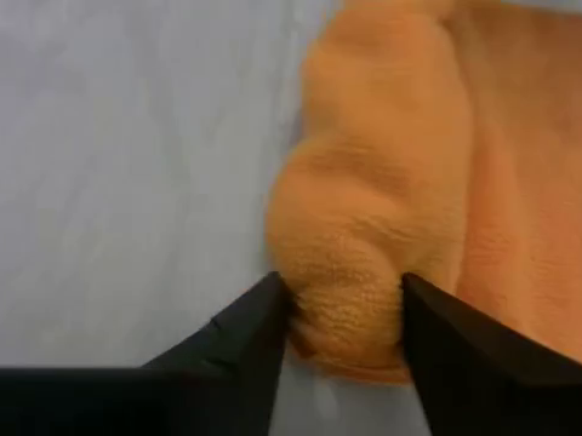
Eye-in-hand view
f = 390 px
I'd like the distance from the camera to the point at (91, 304). -> The camera is 107 mm from the point at (91, 304).
How far back from the lens is the point at (164, 44)? -> The depth is 141 mm.
Of the two, the point at (309, 293) and the point at (548, 85), which one is farther back? -> The farther one is the point at (548, 85).
Less than 94 mm from the camera: is that where the point at (195, 41) is? Return a boolean. -> false
i need the depth for the point at (280, 87) -> The depth is 139 mm.
